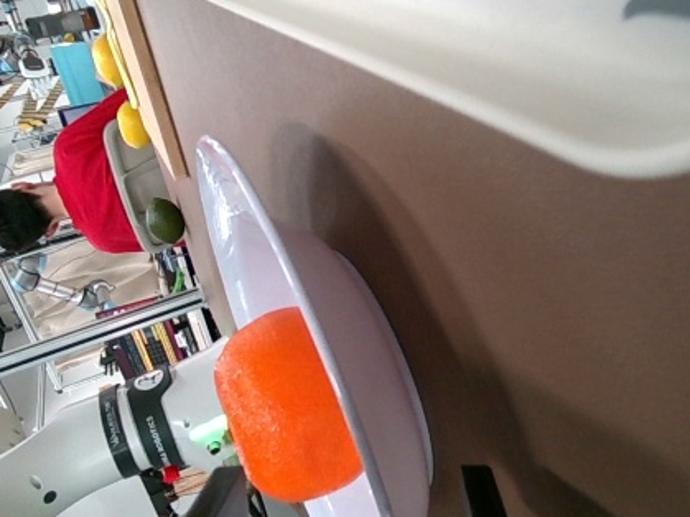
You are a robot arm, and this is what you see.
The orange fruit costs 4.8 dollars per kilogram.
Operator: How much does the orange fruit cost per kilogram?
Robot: It costs 4.8 dollars per kilogram.
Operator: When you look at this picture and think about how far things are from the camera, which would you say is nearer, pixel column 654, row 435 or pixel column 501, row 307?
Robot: pixel column 654, row 435
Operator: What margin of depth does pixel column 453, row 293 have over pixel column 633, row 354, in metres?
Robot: approximately 0.061 m
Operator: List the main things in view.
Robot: Orange fruit, pale bowl, yellow fruits, dark green fruit, robot arms, books, person, table
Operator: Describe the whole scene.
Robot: The view is turned sideways and shows a brown tabletop with a pale bowl holding a bright orange fruit. Behind it are a white robot arm, a metal frame, some books and more fruit. A dark-haired person in red is in the background of what looks like a robotics lab.
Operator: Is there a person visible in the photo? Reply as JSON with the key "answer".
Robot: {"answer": "yes"}
